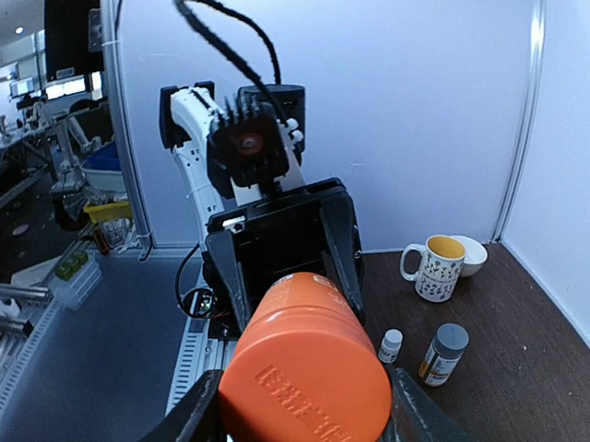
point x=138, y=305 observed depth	59 cm
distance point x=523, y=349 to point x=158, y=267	83 cm
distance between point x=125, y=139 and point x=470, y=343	84 cm
